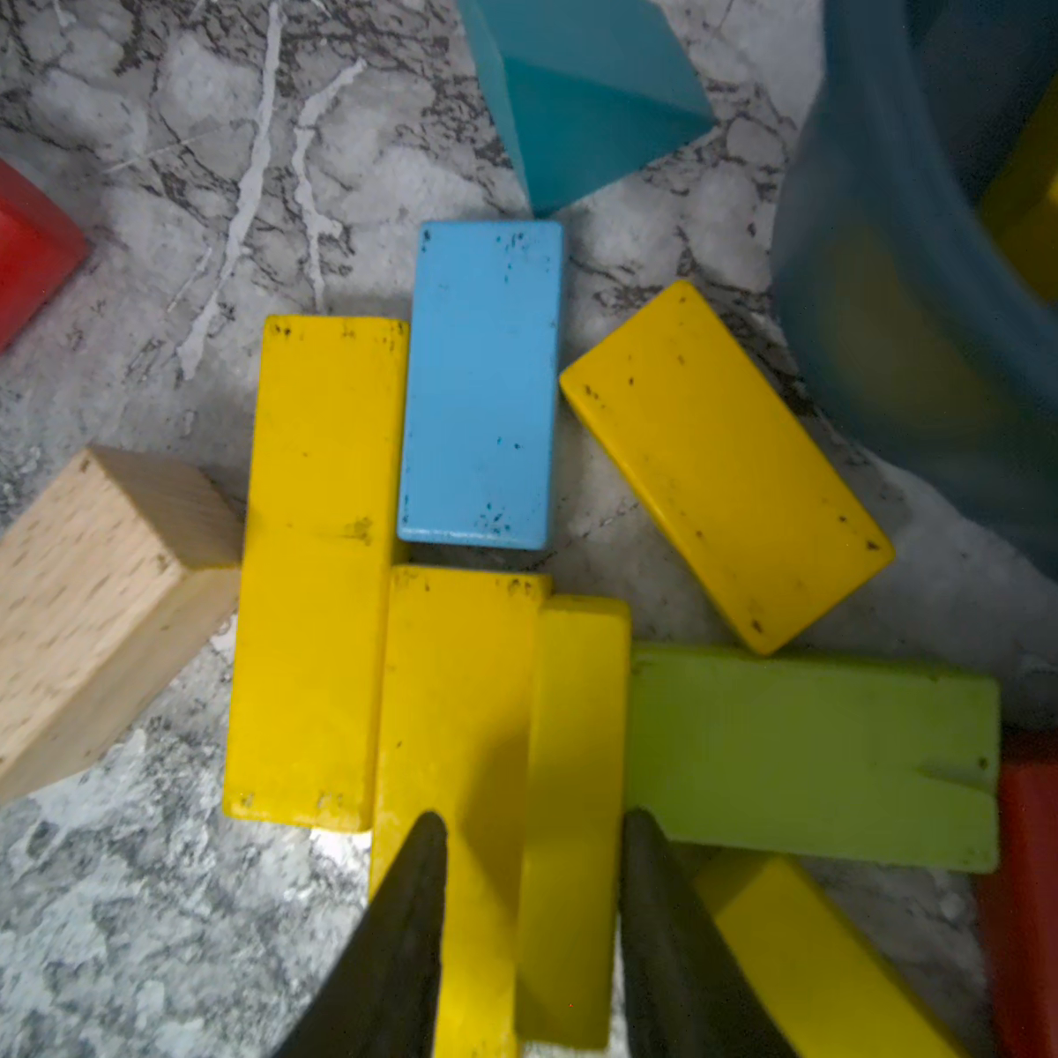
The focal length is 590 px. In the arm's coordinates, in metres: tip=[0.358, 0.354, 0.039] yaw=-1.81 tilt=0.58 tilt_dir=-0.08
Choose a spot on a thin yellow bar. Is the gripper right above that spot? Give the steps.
Thin yellow bar: at (573, 733)
Going straight down, the gripper lands at: (535, 851)
Gap right in the picture ≈ 0.006 m
Gap up in the picture ≈ 0.018 m
Picture right, in the arm's axes = (cos(yaw), sin(yaw)) = (cos(-1.81), sin(-1.81)) = (-0.237, -0.972)
Picture up, in the arm's axes = (-sin(yaw), cos(yaw)) = (0.972, -0.237)
Move = gap right × picture right + gap up × picture up = 0.006 × (-0.237, -0.972) + 0.018 × (0.972, -0.237) = (0.016, -0.010) m
Goal = tip + move = (0.358, 0.354) + (0.016, -0.010) = (0.374, 0.344) m
Length of the move = √(0.016² + (-0.010)²) = 0.019 m
Lined up (within 0.02 m)? 0.019 < 0.02, so yes
